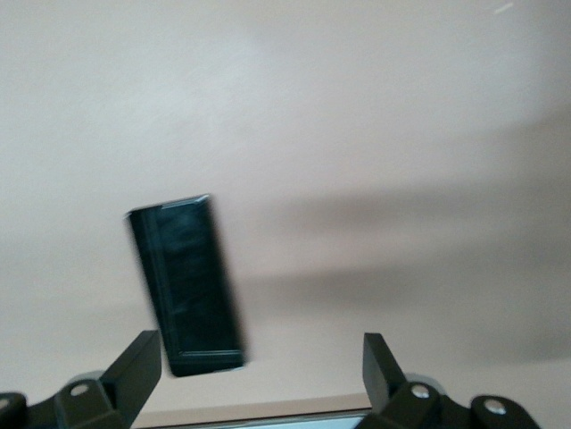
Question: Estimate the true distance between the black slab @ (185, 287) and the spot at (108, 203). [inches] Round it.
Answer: 4

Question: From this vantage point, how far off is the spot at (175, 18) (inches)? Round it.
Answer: 11

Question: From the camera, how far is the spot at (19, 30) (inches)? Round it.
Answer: 11

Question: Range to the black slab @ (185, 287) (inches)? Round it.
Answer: 12

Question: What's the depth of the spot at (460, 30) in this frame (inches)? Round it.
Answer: 10

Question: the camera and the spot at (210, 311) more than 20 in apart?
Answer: No.

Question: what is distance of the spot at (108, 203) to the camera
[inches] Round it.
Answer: 12

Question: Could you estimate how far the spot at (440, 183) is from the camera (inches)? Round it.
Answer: 11

